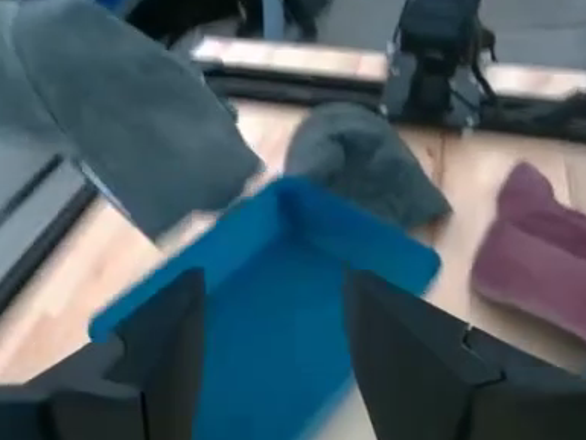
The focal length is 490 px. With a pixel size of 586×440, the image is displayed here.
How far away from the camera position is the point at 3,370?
16.70 inches

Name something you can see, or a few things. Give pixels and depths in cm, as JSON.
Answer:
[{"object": "hat", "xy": [15, 66], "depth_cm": 16.1}, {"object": "tray", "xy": [273, 294], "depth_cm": 48.6}]

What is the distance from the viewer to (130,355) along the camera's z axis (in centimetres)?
6.5

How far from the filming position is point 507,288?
453mm

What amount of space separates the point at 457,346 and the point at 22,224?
1993 mm

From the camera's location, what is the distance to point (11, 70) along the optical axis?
16.1 centimetres

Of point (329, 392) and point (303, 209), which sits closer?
point (329, 392)

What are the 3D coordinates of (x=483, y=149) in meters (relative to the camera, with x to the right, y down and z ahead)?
(0.232, -0.087, 0.640)

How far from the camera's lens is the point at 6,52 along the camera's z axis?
0.161 m

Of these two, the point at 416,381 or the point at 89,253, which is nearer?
the point at 416,381

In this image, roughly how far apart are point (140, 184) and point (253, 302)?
319 mm

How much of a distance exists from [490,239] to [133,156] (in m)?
0.426

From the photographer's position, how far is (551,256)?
17.99 inches

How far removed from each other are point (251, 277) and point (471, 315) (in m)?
0.206

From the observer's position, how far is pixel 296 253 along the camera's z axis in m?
0.524

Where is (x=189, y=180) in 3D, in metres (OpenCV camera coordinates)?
(-0.039, -0.015, 0.181)

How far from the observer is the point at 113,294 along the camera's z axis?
19.07 inches

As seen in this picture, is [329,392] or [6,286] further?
[6,286]
